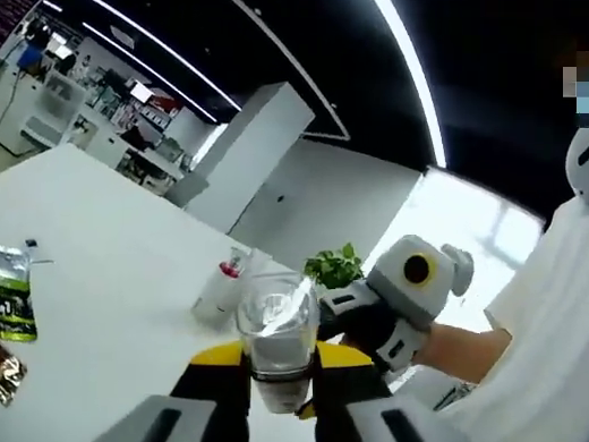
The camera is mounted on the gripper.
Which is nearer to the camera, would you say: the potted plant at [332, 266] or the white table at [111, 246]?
The white table

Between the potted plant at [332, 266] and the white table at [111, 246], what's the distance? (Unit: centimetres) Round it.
Approximately 95 centimetres

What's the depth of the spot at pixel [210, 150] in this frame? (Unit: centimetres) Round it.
Approximately 319 centimetres

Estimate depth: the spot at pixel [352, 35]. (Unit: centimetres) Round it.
Approximately 185 centimetres

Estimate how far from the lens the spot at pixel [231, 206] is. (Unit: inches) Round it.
Approximately 128 inches

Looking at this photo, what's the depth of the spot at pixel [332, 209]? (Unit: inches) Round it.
Approximately 130 inches

